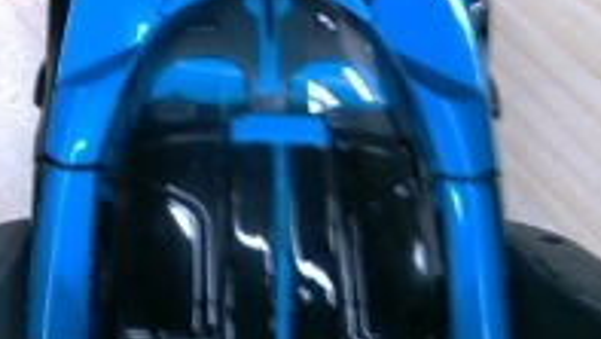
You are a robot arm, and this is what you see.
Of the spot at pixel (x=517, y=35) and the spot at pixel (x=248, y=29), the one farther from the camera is the spot at pixel (x=517, y=35).
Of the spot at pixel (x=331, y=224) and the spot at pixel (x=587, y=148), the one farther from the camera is the spot at pixel (x=587, y=148).
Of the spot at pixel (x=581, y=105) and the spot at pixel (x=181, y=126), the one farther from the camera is the spot at pixel (x=581, y=105).
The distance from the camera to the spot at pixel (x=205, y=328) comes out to 6.7 centimeters.
